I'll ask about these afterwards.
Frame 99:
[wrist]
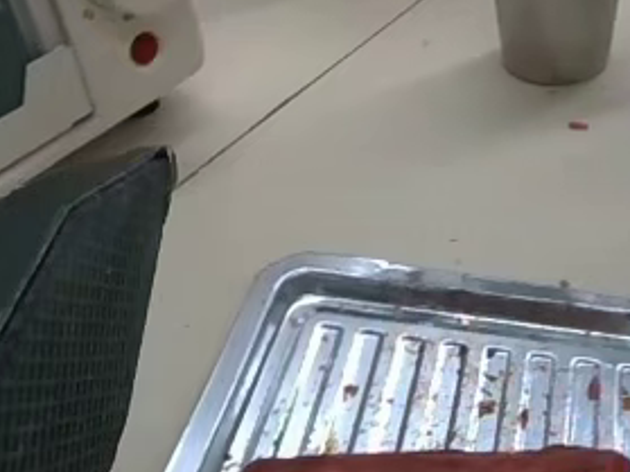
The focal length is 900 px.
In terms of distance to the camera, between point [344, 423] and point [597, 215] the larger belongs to point [597, 215].
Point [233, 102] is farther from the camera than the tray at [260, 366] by 12.8 cm.
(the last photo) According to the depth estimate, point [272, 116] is 38.6 cm from the camera.
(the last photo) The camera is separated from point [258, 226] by 32.9 cm.
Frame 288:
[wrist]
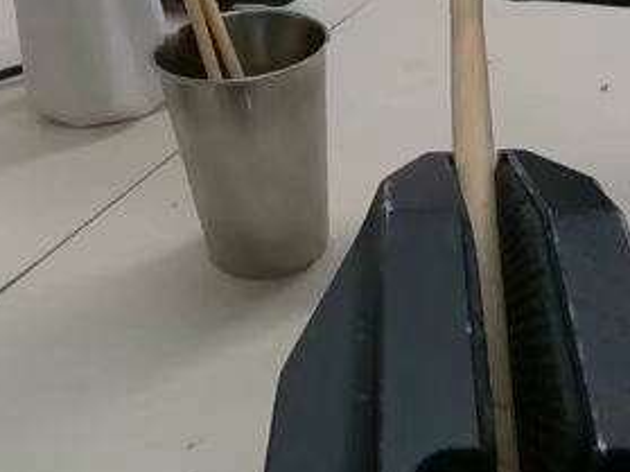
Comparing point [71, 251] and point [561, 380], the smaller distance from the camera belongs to point [561, 380].
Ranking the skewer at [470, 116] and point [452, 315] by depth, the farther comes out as the skewer at [470, 116].
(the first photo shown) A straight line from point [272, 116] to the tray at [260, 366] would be 14.4 cm long.
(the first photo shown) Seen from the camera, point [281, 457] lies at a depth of 24.0 cm.
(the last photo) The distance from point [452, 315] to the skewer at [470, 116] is 4.0 cm.
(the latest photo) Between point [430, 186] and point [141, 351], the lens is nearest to point [430, 186].
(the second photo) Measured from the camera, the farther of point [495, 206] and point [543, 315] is point [495, 206].
